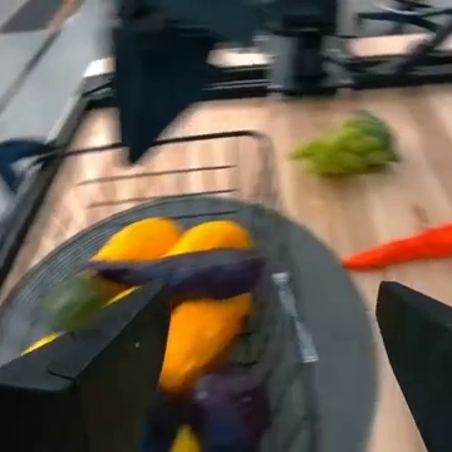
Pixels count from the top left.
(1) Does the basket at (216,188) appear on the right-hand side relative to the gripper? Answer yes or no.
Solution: no
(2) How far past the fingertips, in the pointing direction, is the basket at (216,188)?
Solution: 0.396 meters
